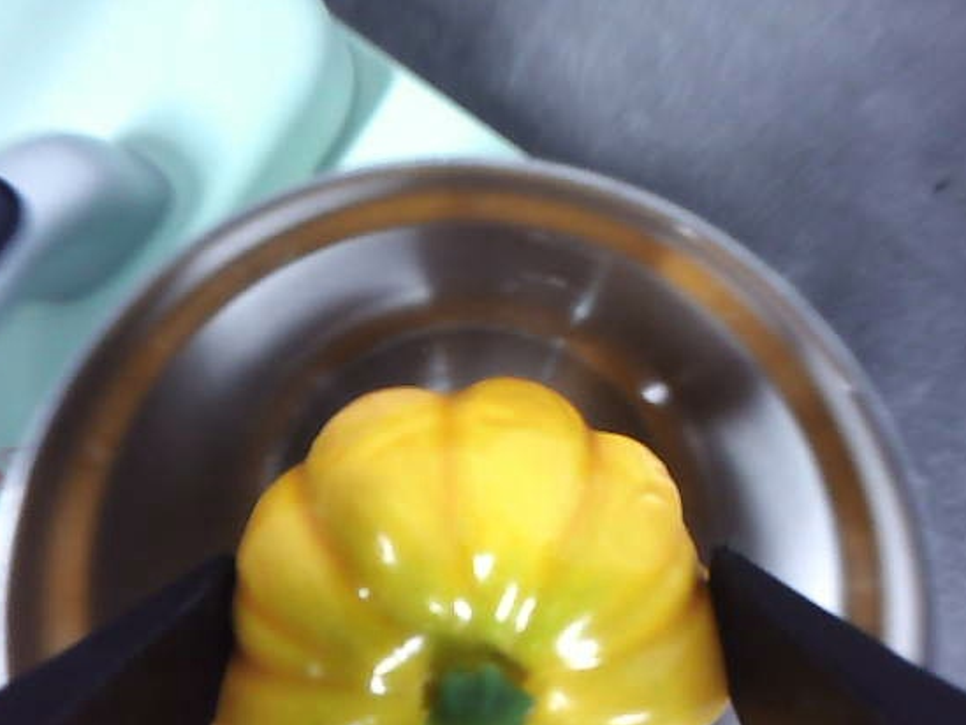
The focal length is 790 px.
Determine how far the end effector tips are from the short green stem. -> 3.5 centimeters.
